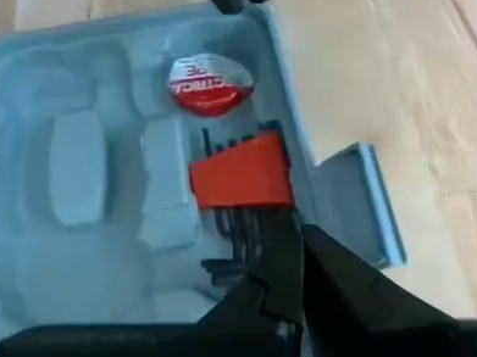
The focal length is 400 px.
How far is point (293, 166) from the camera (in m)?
0.131
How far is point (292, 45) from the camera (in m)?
0.187
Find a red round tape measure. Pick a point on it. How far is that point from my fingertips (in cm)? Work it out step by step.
Where the fingertips would meet: at (305, 243), depth ≈ 10.9 cm
Red round tape measure: at (210, 82), depth ≈ 15.6 cm
Ahead = object depth - fingertip depth = 15.6 - 10.9 = 4.7 cm
Right of the fingertips ≈ -3.2 cm
Down from the fingertips ≈ -5.5 cm
Distance = sqrt(ahead^2 + right^2 + down^2) = sqrt(4.7^2 + (-3.2)^2 + (-5.5)^2) = 7.9 cm
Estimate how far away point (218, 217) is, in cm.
13.2
